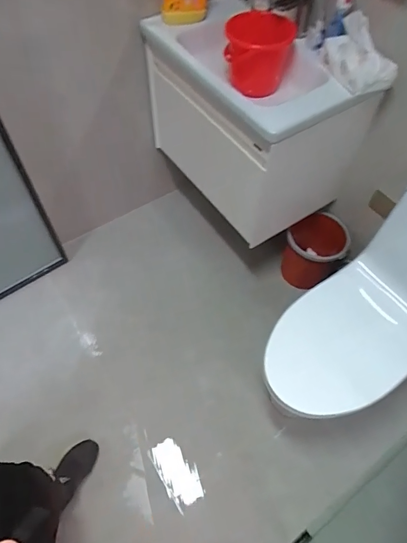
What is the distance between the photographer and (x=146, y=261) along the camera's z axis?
1835mm

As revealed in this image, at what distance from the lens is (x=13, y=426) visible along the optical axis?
1567 millimetres

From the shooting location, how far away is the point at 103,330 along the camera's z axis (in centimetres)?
173.1

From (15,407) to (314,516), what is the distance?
1.22 meters

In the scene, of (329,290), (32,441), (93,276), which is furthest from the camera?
(93,276)

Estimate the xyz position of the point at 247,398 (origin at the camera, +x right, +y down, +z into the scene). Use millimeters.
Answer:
(173, 500, 1518)

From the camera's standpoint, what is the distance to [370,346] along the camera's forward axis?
3.798ft

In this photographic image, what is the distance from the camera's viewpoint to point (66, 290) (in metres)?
1.75

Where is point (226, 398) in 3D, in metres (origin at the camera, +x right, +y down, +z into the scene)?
(0.093, 0.509, 1.540)

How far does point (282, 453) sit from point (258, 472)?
0.12 meters

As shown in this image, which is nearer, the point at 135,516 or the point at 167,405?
the point at 135,516

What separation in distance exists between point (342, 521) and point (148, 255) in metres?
1.28

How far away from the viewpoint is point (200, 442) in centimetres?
145.1

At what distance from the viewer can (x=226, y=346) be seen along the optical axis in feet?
5.50

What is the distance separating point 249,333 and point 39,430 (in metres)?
0.95

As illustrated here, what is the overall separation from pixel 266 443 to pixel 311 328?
54.1 centimetres

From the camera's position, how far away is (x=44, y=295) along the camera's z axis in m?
1.73

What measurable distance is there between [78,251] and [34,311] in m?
0.33

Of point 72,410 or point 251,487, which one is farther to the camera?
point 72,410

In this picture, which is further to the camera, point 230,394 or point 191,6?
point 230,394

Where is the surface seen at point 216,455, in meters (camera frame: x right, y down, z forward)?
(0.048, 0.675, 1.413)

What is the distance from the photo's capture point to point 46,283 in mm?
1736

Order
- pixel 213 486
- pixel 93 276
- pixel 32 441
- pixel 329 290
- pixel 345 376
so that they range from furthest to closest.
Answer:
1. pixel 93 276
2. pixel 32 441
3. pixel 213 486
4. pixel 329 290
5. pixel 345 376
